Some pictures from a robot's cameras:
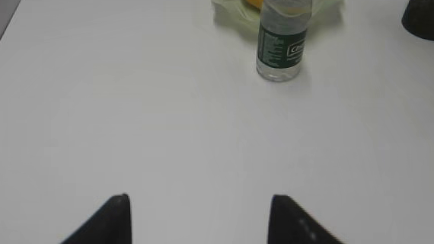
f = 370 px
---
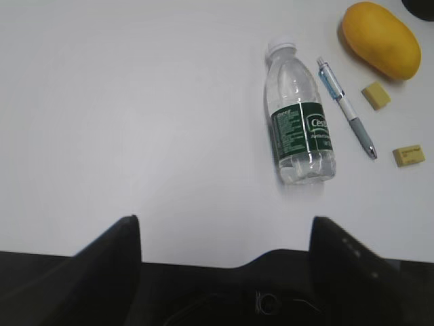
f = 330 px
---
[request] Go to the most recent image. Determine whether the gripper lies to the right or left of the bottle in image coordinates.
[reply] Left.
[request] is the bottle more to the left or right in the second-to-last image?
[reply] Right.
